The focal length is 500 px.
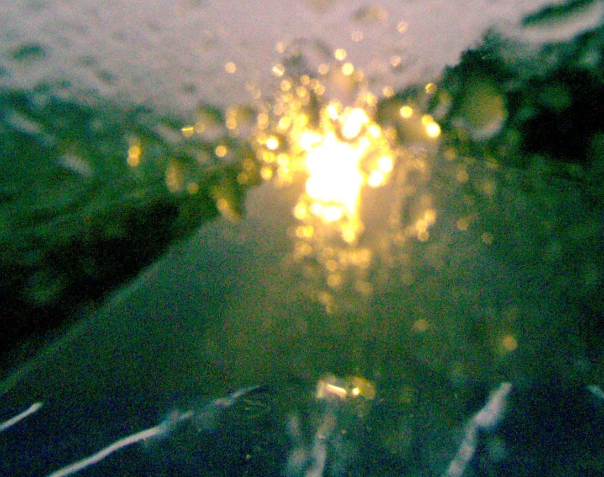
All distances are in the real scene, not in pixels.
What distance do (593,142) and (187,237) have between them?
56.2ft

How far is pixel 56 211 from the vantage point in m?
18.9

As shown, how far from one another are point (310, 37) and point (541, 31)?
1461 inches

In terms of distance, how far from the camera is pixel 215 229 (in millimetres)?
9011

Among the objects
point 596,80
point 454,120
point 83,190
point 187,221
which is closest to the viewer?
point 187,221

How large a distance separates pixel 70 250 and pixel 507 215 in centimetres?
719

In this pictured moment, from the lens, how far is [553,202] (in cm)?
973

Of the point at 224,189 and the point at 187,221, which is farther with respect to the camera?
the point at 224,189

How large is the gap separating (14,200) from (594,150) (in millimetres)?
23906

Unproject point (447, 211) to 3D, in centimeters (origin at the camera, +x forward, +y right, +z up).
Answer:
(929, 278, 53)

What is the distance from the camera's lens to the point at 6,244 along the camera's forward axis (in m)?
14.0

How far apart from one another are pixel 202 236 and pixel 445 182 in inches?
311

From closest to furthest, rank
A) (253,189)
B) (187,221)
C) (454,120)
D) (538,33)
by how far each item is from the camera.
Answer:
(187,221)
(253,189)
(538,33)
(454,120)

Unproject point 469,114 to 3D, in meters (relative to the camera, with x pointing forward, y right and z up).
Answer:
(35.02, 12.53, 9.05)

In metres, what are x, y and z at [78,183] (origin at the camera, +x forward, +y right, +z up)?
(27.11, -11.39, 3.07)

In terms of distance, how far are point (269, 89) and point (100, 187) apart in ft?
143

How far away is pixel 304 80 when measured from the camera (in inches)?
2504

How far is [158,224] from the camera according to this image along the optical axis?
9787mm

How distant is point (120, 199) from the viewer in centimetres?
2143

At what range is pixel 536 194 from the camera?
10.8 m

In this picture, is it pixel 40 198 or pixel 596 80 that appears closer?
pixel 596 80

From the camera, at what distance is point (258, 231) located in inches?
335

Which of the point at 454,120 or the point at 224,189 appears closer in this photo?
the point at 224,189
